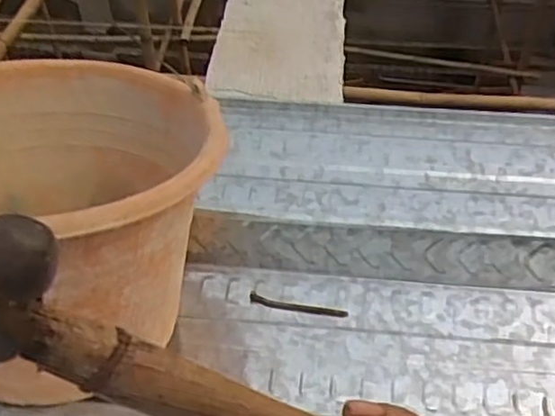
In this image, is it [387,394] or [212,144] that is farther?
[387,394]

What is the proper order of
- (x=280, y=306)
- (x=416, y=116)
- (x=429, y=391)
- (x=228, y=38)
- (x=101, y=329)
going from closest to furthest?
(x=101, y=329)
(x=429, y=391)
(x=280, y=306)
(x=416, y=116)
(x=228, y=38)

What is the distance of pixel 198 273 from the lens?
2.166 feet

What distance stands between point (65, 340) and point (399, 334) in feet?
1.511

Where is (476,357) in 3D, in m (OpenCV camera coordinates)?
(0.177, 0.133, 0.587)

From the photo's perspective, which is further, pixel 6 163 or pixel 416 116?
pixel 416 116

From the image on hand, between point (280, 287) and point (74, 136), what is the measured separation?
0.242m

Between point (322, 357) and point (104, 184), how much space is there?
260 millimetres

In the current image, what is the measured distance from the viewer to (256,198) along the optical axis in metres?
0.657

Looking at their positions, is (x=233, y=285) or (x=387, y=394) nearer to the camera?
(x=387, y=394)

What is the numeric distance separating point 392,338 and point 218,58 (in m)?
0.491

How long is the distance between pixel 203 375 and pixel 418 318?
1.464 ft

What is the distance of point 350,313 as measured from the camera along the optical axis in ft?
2.051

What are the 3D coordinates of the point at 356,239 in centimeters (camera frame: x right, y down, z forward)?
(7.6, 3.1, 64.1)

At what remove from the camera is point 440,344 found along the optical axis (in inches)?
23.34

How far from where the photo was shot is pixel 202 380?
20.2 centimetres

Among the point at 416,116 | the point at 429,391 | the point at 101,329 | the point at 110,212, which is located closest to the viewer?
the point at 101,329

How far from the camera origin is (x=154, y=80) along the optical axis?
61.2cm

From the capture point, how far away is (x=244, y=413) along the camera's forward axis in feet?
0.679

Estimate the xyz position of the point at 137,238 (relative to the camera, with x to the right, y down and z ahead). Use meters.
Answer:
(-0.091, 0.020, 0.439)

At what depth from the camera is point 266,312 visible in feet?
2.065

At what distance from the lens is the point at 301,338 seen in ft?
1.992

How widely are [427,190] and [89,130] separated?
33.1 cm
